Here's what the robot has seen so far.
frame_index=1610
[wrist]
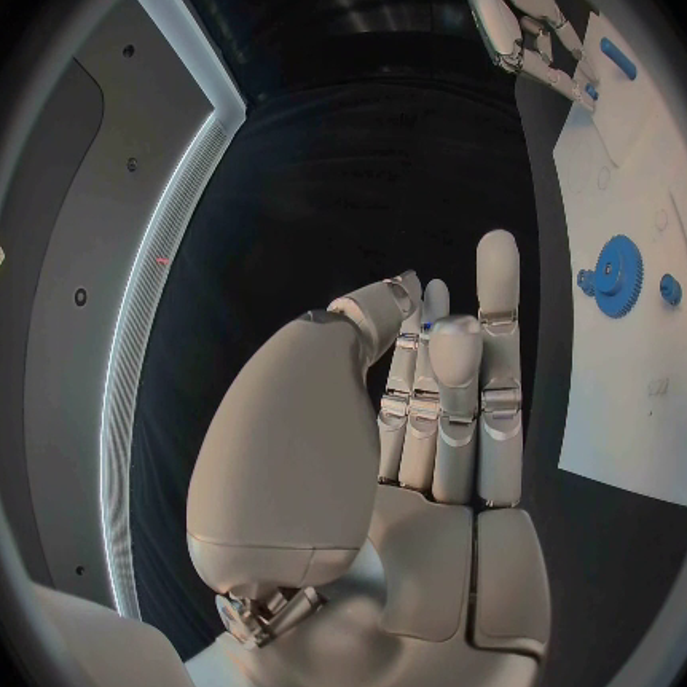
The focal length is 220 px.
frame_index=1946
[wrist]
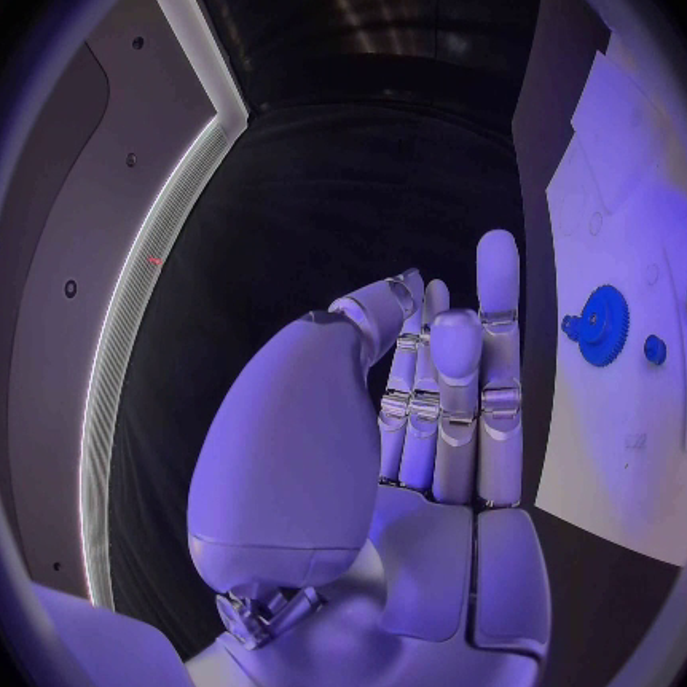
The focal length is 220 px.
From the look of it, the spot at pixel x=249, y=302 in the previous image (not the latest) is 0.76 m from the camera.
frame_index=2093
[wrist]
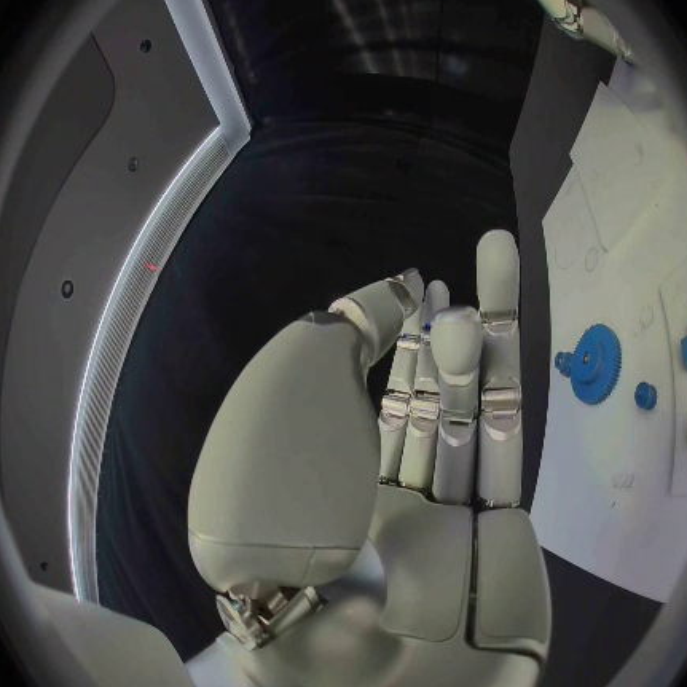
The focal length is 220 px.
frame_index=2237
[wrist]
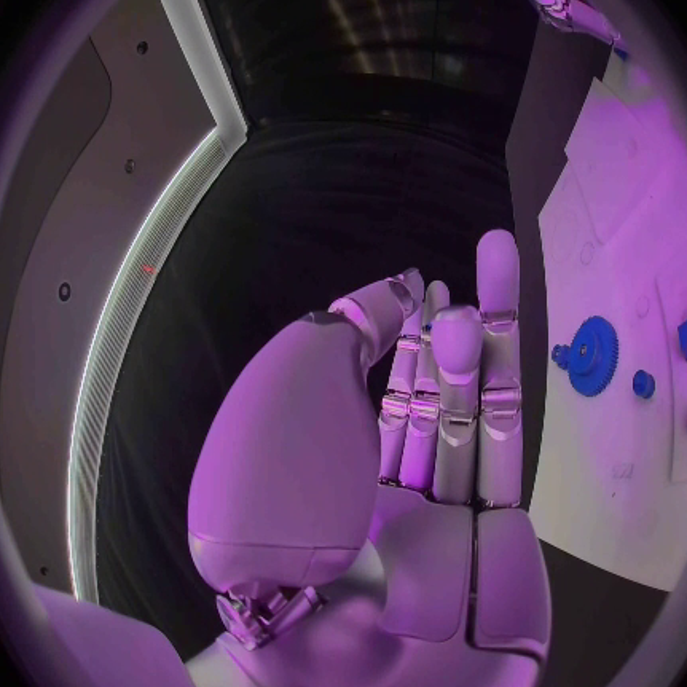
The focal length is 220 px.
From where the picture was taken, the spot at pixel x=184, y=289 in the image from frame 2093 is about 0.92 m away.
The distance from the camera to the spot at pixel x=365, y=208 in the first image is 0.66 m.
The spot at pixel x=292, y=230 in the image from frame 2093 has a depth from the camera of 0.81 m.
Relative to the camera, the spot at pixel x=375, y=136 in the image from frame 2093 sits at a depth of 0.90 m.
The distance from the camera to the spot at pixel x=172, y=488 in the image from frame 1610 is 0.76 m.
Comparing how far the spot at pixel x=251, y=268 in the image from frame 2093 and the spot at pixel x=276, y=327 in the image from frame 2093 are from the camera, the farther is the spot at pixel x=251, y=268 in the image from frame 2093.
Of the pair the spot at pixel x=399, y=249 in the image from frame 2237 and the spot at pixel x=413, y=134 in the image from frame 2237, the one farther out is the spot at pixel x=413, y=134 in the image from frame 2237.
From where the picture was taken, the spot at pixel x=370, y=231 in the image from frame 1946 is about 0.67 m away.
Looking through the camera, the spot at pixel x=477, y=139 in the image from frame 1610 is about 0.58 m away.
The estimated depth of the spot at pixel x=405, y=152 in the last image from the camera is 0.82 m.
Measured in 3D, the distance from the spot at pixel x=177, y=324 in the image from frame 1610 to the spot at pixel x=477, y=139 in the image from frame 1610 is 1.46 m.
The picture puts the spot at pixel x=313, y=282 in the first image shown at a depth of 0.67 m.
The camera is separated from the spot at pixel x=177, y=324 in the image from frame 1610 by 0.93 m.
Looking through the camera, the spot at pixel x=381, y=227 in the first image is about 0.63 m away.
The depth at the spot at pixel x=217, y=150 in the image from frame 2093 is 1.16 m.
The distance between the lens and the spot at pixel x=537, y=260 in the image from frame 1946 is 0.26 m.
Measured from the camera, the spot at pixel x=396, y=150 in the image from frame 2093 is 0.83 m away.
